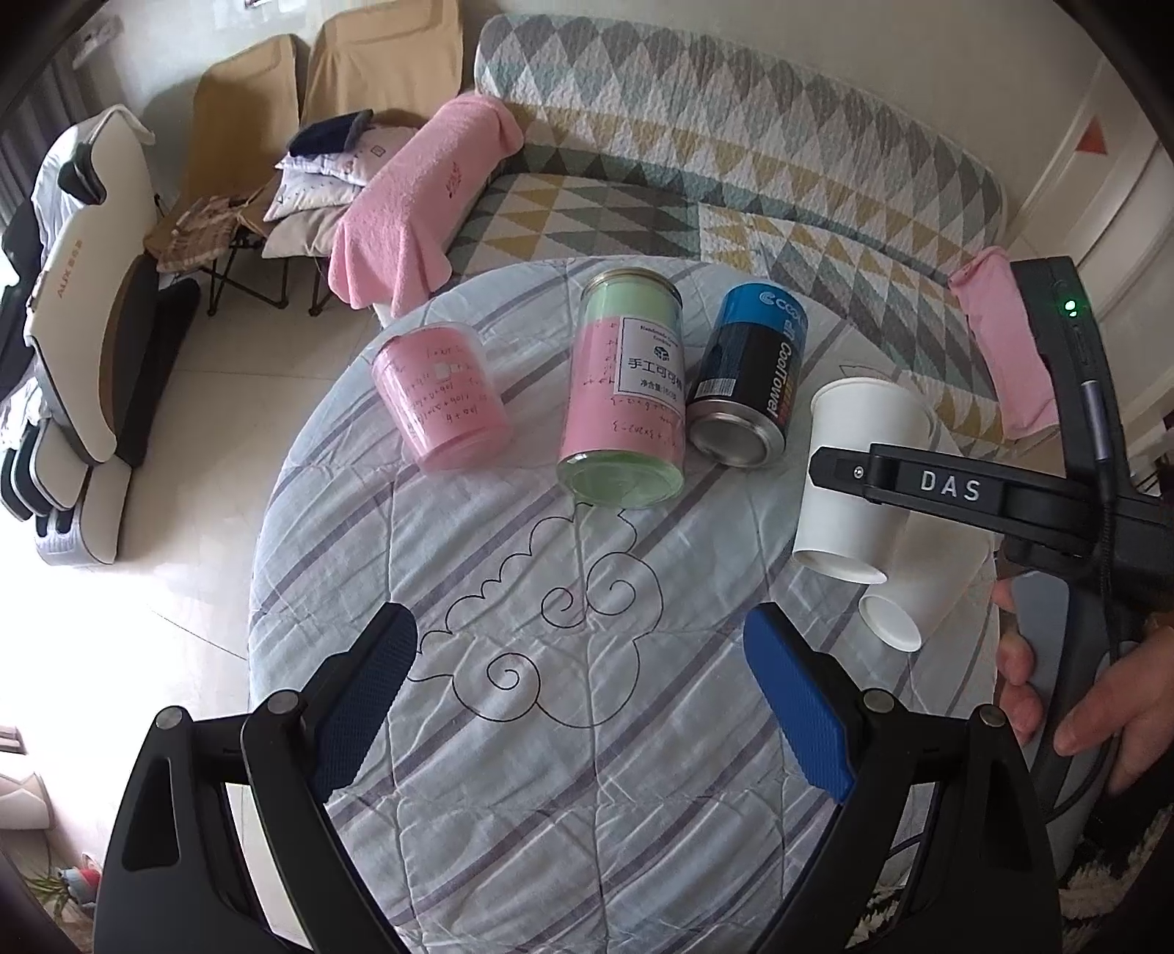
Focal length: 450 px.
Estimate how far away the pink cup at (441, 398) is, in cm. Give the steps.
True size ≈ 5.8 cm
Opposite edges: (391, 417), (490, 380)
Apparent size = √((490 - 391)² + (417 - 380)²) = 106 px
Distance from the camera = focal length · true size / apparent size = 450 · 5.8 / 106 = 24.6 cm
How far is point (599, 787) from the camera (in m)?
0.201
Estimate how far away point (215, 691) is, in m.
0.785
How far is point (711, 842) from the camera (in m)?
0.187
